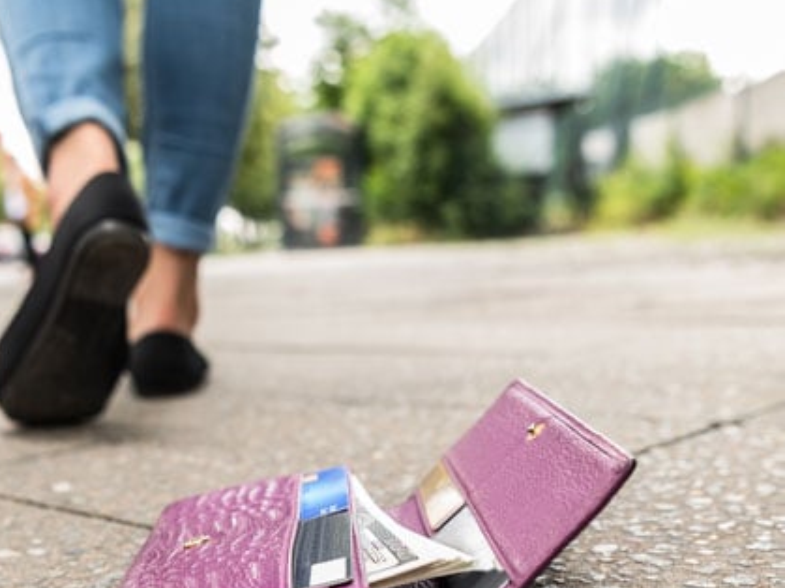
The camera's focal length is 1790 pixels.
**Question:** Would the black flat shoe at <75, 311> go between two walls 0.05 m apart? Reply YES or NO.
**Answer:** NO

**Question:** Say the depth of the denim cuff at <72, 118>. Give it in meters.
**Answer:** 1.50

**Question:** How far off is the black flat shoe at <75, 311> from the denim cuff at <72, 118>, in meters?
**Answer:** 0.17

